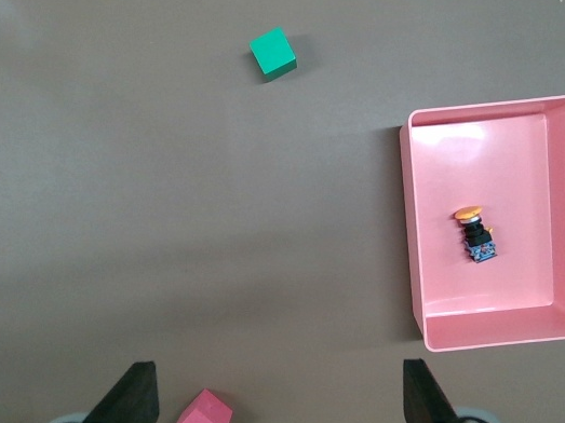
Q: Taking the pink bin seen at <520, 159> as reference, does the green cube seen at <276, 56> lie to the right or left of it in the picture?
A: Left
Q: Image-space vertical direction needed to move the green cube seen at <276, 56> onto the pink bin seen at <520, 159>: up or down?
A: Down
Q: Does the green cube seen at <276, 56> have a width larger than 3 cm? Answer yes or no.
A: Yes
